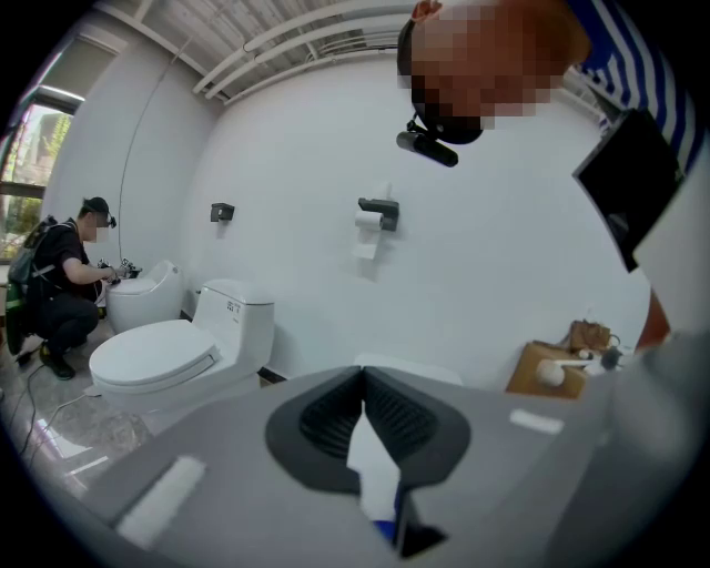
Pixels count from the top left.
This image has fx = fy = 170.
[INFO] the surface at <389, 166> depth beyond the surface at <220, 345>: 18.2 cm.
[INFO] the surface at <272, 284> depth beyond the surface at <399, 158>: 20.0 cm.
[INFO] the bare white wall at <500, 256> depth from viewpoint: 63.0 cm.
[INFO] the surface at <340, 128> camera distance: 79.8 cm.
[INFO] viewer distance to the surface at <255, 377>: 71.6 cm.
[INFO] the surface at <327, 242> distance to camera: 82.8 cm.
